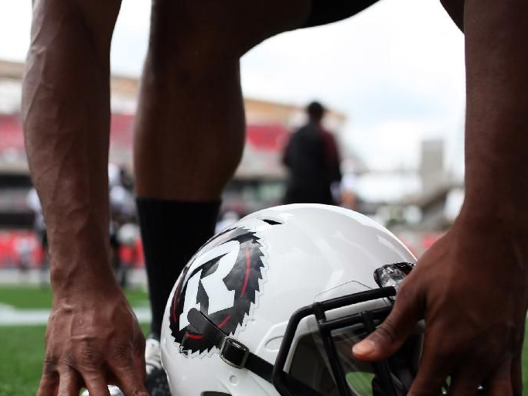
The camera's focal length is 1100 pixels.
**Between the black sock at column 171, row 244 and the white football helmet at column 297, row 349, what's closest to the camera? Reply in plain English.**
The nearer to the camera, of the black sock at column 171, row 244 and the white football helmet at column 297, row 349, is the white football helmet.

